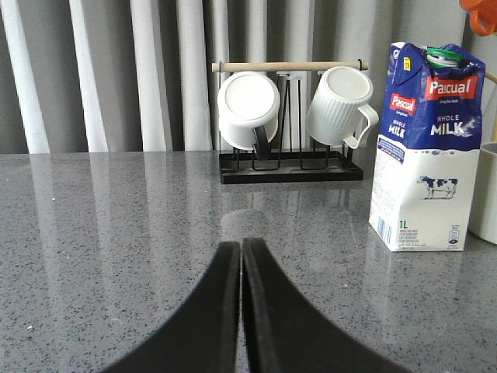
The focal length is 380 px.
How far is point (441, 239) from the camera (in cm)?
38.2
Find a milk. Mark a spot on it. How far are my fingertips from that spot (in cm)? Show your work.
Where the fingertips would meet: at (247, 279), depth ~ 11.6 cm
Milk: at (425, 148), depth ~ 34.6 cm
Ahead = object depth - fingertip depth = 34.6 - 11.6 = 23.0 cm
Right of the fingertips ~ 16.0 cm
Down from the fingertips ~ -5.4 cm
Straight-line distance = sqrt(ahead**2 + right**2 + down**2) = sqrt(23.0**2 + 16.0**2 + (-5.4)**2) = 28.5 cm
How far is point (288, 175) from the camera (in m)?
0.588
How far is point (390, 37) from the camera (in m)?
0.774
